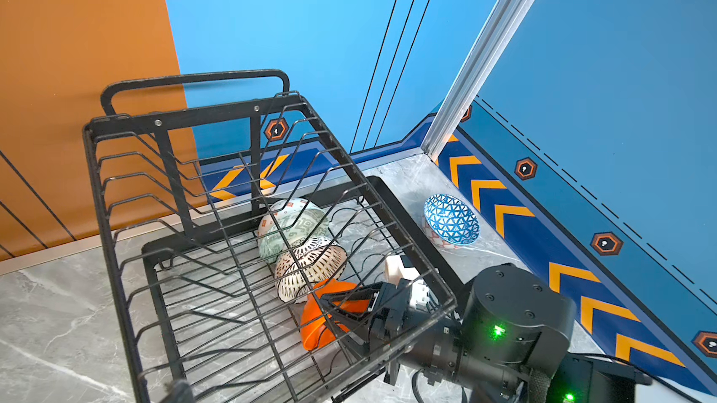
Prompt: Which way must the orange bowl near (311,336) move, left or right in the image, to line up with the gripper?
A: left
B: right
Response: B

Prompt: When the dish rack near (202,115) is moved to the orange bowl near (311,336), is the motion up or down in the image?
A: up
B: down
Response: B

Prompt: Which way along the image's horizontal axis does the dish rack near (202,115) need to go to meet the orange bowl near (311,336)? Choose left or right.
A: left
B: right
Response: B

